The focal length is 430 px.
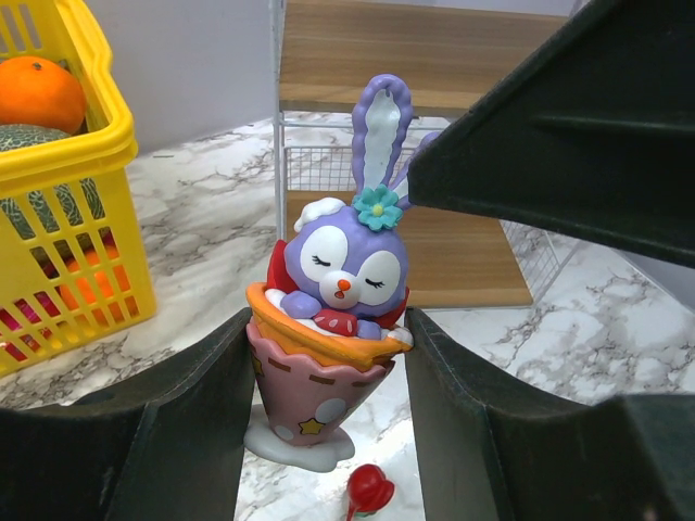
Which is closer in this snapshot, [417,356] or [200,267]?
[417,356]

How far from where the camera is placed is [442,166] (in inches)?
4.20

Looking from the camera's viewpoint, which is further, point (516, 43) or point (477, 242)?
point (477, 242)

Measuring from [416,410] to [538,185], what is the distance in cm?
6.8

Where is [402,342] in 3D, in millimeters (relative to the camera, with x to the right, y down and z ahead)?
(15, 22, 120)

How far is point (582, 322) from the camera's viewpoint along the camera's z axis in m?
0.507

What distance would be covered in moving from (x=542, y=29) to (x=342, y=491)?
0.465 meters

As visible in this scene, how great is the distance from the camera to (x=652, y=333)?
0.507 metres

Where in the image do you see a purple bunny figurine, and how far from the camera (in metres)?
(345,271), 0.117 metres

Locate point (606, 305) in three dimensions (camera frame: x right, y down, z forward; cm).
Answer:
(32.0, 5.0, 52.7)

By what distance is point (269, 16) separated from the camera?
1.949ft

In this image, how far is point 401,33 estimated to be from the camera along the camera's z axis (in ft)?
1.220

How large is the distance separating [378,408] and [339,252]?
335 millimetres

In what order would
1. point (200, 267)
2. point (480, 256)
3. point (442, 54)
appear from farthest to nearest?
point (480, 256)
point (200, 267)
point (442, 54)

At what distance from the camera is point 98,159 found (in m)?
0.262

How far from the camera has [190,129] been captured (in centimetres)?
64.4

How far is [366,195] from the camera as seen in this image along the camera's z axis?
0.394 ft

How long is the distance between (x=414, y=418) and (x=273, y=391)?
0.043 meters
